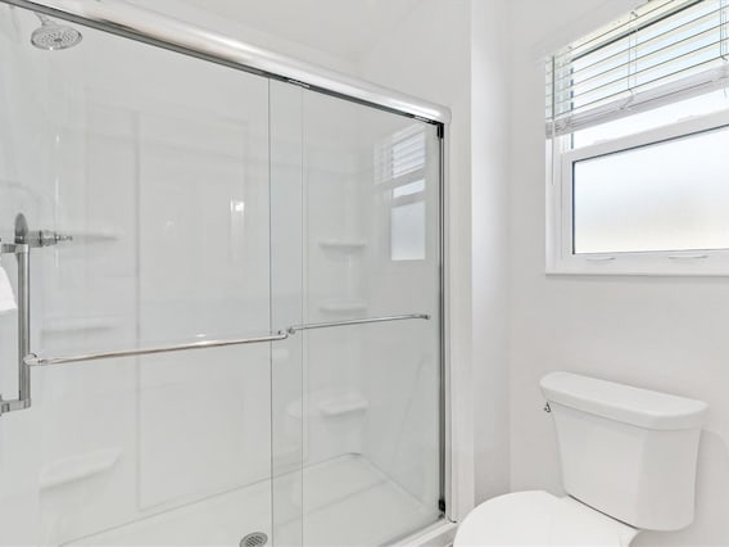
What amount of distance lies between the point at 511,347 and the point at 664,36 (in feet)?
3.78

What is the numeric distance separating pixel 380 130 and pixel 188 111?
0.71 metres

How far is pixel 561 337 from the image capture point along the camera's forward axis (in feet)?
4.65

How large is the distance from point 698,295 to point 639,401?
0.34 m

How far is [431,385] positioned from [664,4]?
1.51 metres

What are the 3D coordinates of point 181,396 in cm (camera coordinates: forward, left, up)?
(153, 71, -47)

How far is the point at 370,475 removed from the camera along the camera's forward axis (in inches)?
62.9

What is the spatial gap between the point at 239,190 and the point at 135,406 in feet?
2.86

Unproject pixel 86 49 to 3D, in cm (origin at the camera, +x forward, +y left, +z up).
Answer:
(111, 77, 62)

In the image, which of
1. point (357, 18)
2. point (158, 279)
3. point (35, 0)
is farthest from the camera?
point (357, 18)

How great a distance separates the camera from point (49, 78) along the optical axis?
109 centimetres

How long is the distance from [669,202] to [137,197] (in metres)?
1.74

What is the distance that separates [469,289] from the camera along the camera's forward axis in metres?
1.48

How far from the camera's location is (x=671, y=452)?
1006 mm

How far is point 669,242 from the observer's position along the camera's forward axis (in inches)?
47.3

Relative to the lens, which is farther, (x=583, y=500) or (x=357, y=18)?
(x=357, y=18)

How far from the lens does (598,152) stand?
1361mm

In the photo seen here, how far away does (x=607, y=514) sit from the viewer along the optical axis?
43.4 inches

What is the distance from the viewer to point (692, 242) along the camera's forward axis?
45.3 inches

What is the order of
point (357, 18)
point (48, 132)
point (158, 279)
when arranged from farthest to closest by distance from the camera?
point (357, 18) > point (158, 279) > point (48, 132)

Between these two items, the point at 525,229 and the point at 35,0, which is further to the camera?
the point at 525,229

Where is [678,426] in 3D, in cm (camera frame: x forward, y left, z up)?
(99, -80, -39)
